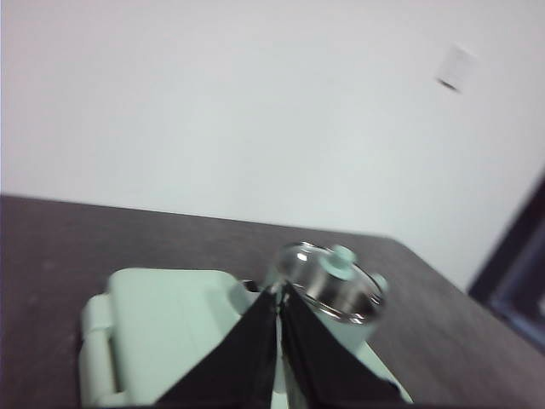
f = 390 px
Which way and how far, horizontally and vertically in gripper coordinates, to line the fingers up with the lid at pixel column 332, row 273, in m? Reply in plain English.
It's 0.067m to the right and 0.183m down.
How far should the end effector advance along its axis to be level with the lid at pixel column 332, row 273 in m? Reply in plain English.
About 0.325m along the axis.
